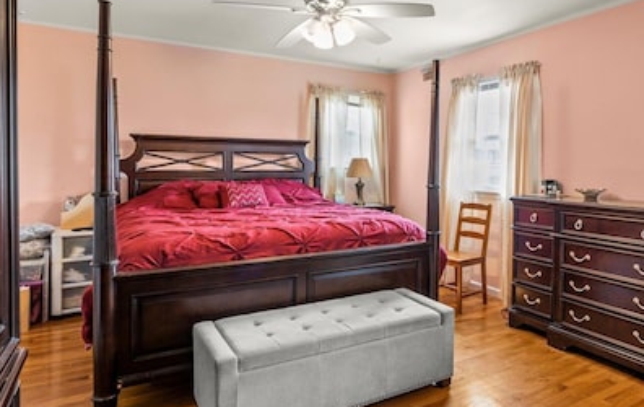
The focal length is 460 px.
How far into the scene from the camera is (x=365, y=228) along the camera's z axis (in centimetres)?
314

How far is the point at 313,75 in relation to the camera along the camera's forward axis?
548 centimetres

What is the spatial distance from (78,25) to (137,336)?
3179mm

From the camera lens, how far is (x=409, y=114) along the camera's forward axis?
18.7ft

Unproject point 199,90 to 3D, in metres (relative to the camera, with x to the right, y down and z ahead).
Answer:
(-1.24, -1.18, 5.01)

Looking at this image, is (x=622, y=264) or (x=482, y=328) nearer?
(x=622, y=264)

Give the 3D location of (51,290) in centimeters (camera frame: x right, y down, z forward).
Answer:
(-218, 71, 416)

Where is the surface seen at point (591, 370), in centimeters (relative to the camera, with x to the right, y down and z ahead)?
(175, 109, 283)

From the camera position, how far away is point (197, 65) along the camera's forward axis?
196 inches

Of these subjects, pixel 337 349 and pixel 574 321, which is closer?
pixel 337 349

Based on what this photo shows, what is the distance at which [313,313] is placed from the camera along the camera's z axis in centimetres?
263

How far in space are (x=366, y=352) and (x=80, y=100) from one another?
3.66m

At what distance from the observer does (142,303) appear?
2.54m

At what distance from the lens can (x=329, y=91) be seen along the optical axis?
5.47 meters

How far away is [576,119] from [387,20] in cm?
180

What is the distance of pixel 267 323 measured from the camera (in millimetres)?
2500

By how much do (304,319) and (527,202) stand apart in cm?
204

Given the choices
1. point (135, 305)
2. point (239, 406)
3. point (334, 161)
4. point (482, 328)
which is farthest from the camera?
point (334, 161)

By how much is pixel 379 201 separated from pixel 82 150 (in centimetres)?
325

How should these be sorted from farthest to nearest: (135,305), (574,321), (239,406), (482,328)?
(482,328), (574,321), (135,305), (239,406)

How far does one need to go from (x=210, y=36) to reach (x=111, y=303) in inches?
119

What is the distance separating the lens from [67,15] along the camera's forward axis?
4.16 m
